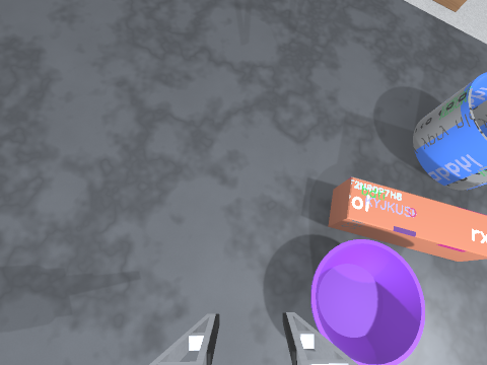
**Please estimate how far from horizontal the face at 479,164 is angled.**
90 degrees

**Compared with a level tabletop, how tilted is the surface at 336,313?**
0 degrees

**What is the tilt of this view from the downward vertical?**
21 degrees

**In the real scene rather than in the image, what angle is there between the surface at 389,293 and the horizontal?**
59 degrees

